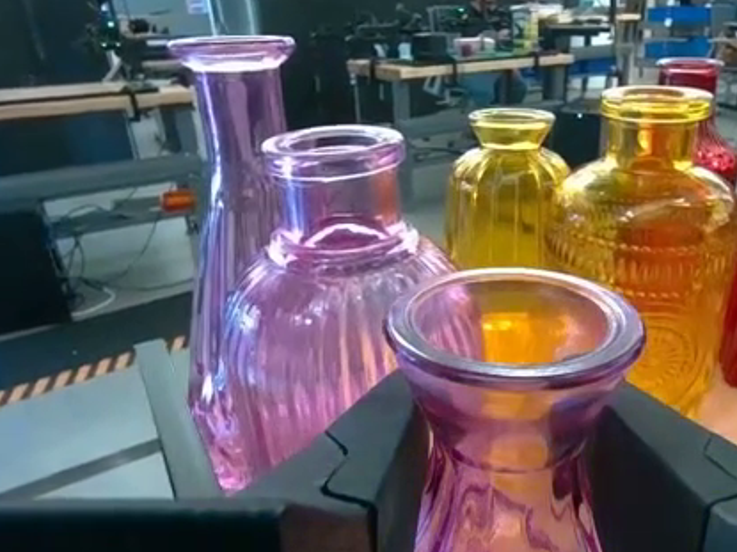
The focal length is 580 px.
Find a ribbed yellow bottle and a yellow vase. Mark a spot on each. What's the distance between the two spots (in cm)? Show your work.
Ribbed yellow bottle: at (507, 178), depth ≈ 23.1 cm
Yellow vase: at (649, 222), depth ≈ 17.7 cm
Gap in the image plane ≈ 4.6 cm
Depth gap = 23.1 − 17.7 = 5.4 cm
Straight-line distance = √(gap in the image plane² + depth gap²) = √(4.6² + 5.4²) = 7.1 cm
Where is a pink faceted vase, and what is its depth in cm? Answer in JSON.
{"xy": [507, 549], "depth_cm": 8.5}
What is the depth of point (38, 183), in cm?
243.5
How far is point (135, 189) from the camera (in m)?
2.887
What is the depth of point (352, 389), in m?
0.122
